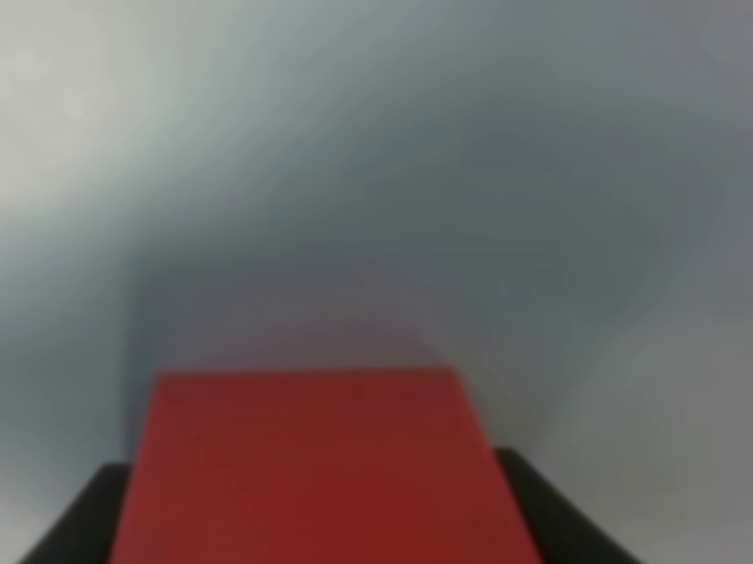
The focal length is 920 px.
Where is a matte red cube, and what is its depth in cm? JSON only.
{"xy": [301, 502], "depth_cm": 10.4}
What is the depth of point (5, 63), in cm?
11.5
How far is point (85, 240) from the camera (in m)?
0.123
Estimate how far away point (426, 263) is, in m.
0.126
